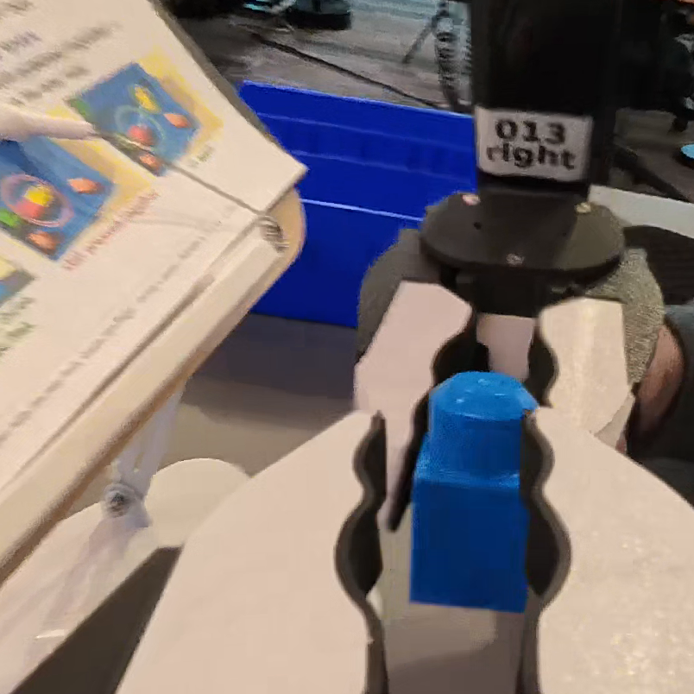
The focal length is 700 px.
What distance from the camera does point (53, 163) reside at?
0.259 m

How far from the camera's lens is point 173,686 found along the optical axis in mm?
72

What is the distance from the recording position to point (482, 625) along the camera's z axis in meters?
0.338

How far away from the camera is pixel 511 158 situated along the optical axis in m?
0.261

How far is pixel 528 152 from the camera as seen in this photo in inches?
10.09
